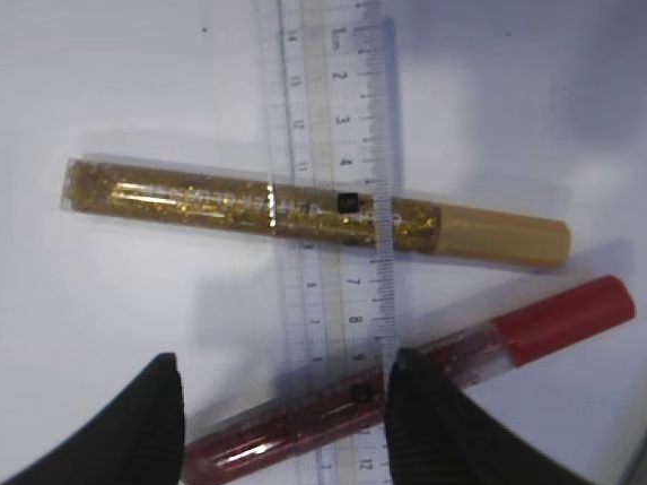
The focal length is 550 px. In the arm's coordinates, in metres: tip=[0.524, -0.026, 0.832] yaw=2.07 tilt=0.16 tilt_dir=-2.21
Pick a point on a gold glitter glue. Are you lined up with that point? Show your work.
Gold glitter glue: at (308, 210)
Spot straight below the gripper: (289, 303)
Error right in the picture ≈ 0.005 m
Error up in the picture ≈ 0.028 m
Picture right, in the arm's axes = (cos(yaw), sin(yaw)) = (cos(2.07), sin(2.07)) = (-0.479, 0.878)
Picture up, in the arm's axes = (-sin(yaw), cos(yaw)) = (-0.878, -0.479)
Move = error right × picture right + error up × picture up = 0.005 × (-0.479, 0.878) + 0.028 × (-0.878, -0.479) = (-0.027, -0.009) m
Target = tip + move = (0.524, -0.026) + (-0.027, -0.009) = (0.497, -0.035) m
Length of the move = √((-0.027)² + (-0.009)²) = 0.028 m
Lined up (within 0.02 m)? 0.028 ≥ 0.02, so no
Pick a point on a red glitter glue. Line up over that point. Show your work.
Red glitter glue: at (338, 412)
Spot straight below the gripper: (289, 303)
Error right in the picture ≈ 0.014 m
Error up in the picture ≈ -0.025 m
Picture right, in the arm's axes = (cos(yaw), sin(yaw)) = (cos(2.07), sin(2.07)) = (-0.479, 0.878)
Picture up, in the arm's axes = (-sin(yaw), cos(yaw)) = (-0.878, -0.479)
Move = error right × picture right + error up × picture up = 0.014 × (-0.479, 0.878) + (-0.025) × (-0.878, -0.479) = (0.015, 0.024) m
Target = tip + move = (0.524, -0.026) + (0.015, 0.024) = (0.539, -0.002) m
Length of the move = √(0.015² + 0.024²) = 0.028 m
Lined up already (within 0.02 m)? 0.028 ≥ 0.02, so no
